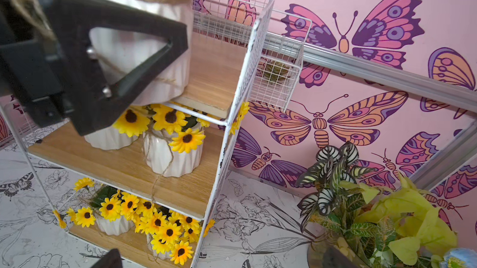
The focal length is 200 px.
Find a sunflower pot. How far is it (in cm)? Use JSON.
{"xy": [185, 161], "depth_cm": 30.5}
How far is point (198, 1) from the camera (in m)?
0.488
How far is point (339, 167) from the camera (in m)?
0.413
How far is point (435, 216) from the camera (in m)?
0.339
